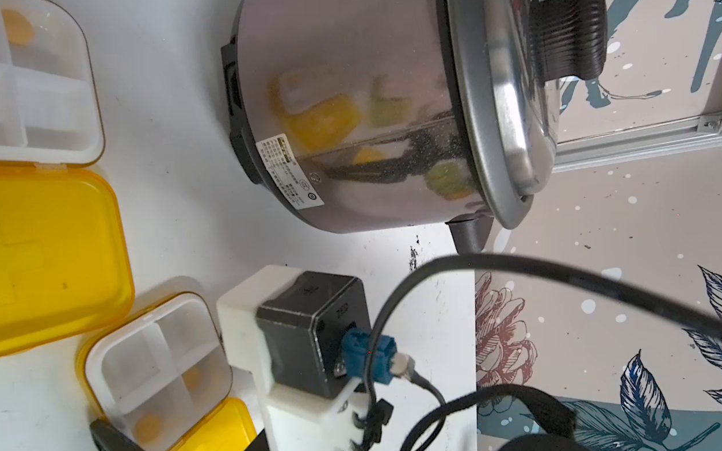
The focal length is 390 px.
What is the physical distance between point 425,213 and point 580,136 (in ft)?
2.028

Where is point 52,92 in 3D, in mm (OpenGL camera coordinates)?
(-134, 53, -179)

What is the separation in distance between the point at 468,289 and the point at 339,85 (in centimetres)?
56.5

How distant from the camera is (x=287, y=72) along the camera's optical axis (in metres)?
0.228

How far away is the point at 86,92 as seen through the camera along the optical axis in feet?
0.625

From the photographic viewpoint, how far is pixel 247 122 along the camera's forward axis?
9.93 inches

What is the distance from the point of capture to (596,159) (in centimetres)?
72.5

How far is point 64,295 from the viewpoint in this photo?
7.21 inches

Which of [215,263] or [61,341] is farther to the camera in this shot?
[215,263]

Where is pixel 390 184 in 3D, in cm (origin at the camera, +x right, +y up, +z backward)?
(1.8, 2.2, -23.1)

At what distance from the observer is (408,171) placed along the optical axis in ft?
0.718

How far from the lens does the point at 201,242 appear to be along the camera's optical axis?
0.251m

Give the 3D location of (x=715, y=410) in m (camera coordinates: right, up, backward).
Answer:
(0.524, -0.256, -0.535)

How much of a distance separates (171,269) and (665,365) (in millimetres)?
714

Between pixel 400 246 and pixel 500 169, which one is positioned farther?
pixel 400 246

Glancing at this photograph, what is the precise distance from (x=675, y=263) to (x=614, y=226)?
0.349 ft

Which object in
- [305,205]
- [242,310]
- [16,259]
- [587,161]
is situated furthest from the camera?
[587,161]

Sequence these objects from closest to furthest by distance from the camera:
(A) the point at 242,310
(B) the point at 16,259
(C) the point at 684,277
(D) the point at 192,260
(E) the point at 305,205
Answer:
1. (A) the point at 242,310
2. (B) the point at 16,259
3. (D) the point at 192,260
4. (E) the point at 305,205
5. (C) the point at 684,277

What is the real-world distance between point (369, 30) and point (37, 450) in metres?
0.237

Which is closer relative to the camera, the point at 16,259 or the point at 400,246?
the point at 16,259

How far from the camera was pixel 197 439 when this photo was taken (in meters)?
0.223

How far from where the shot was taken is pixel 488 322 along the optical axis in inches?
30.32

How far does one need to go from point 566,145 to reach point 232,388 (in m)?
0.727
